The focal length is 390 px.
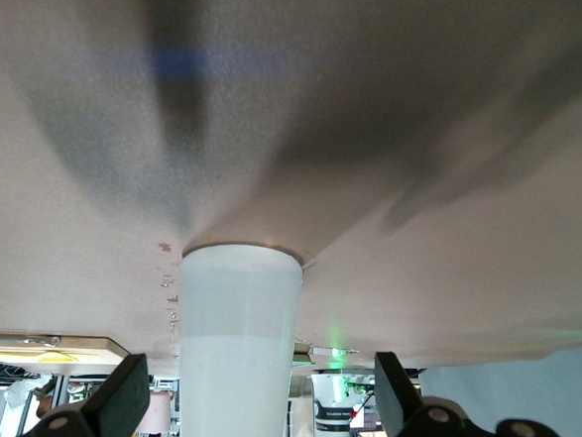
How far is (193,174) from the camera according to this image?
13.6 centimetres

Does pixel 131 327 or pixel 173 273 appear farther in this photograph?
pixel 131 327

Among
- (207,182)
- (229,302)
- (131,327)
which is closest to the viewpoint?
(207,182)

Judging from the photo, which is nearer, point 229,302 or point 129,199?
point 129,199

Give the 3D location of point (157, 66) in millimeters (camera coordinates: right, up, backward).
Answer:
(-32, 36, -91)

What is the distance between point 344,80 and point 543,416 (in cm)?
177.8

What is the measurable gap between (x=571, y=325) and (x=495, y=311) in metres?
0.158

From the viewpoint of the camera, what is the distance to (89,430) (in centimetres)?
10.3

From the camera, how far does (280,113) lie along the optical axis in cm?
10.6

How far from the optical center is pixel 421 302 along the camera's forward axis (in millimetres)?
333

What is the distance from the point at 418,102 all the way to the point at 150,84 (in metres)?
0.070

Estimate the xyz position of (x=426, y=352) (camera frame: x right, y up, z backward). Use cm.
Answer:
(26.4, -26.1, -74.6)

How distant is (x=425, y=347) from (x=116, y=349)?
0.525 metres

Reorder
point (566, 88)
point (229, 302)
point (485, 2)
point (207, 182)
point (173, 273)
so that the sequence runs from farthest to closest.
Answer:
point (173, 273), point (229, 302), point (207, 182), point (566, 88), point (485, 2)

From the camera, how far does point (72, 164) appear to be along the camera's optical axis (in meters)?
0.130

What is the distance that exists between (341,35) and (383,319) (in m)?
0.368

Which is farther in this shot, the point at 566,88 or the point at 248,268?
the point at 248,268

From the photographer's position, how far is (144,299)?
12.63 inches

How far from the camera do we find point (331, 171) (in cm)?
13.5

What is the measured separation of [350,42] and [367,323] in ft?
1.292

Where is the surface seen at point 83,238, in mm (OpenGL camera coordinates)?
(-106, -10, -194)

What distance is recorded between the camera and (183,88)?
0.319 ft

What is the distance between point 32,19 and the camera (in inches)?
3.09
